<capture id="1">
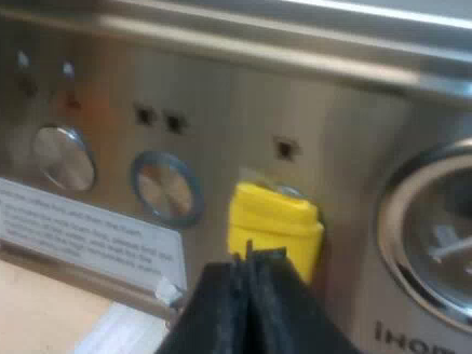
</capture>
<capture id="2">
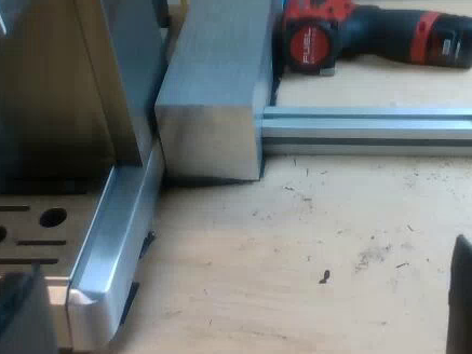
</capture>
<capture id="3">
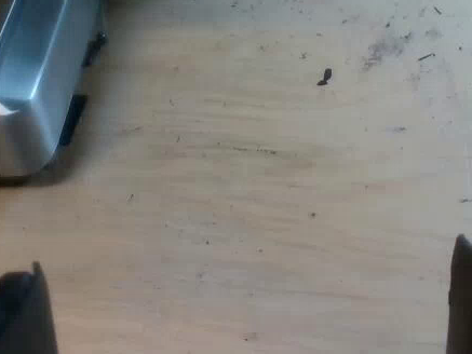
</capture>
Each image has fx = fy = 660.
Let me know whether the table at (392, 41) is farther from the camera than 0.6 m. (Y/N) N
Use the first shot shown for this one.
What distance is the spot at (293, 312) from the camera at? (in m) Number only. 0.093
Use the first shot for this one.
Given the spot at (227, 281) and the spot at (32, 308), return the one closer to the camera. spot at (227, 281)
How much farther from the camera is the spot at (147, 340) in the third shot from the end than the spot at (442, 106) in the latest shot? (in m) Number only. 0.086
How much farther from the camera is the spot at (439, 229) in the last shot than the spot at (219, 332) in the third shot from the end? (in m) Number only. 0.206
